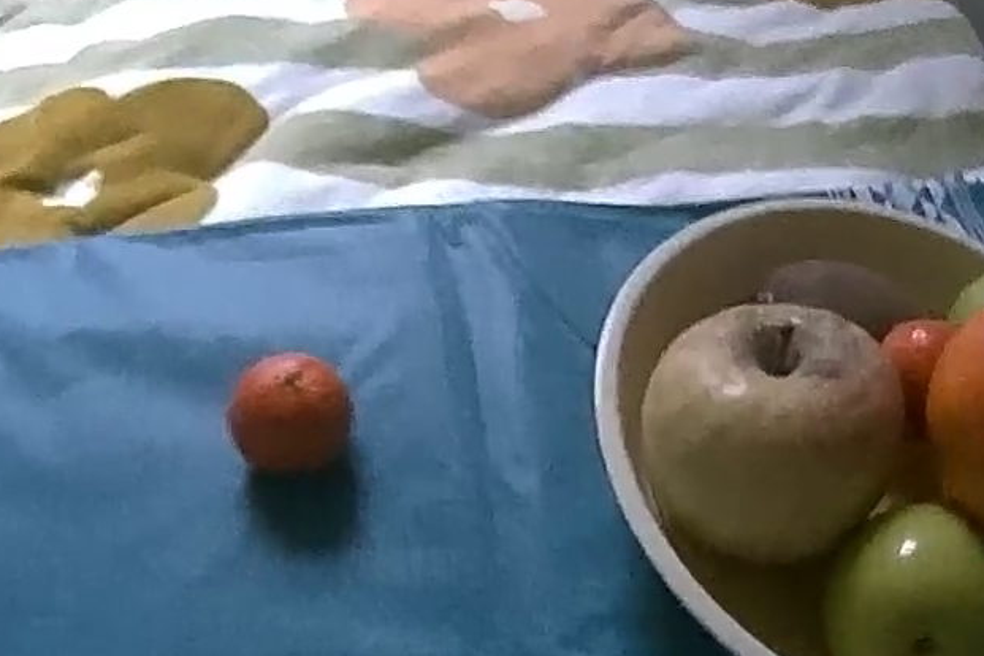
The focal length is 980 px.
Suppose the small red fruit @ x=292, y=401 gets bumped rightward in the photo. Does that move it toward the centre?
yes
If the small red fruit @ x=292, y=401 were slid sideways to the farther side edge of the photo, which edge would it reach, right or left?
right
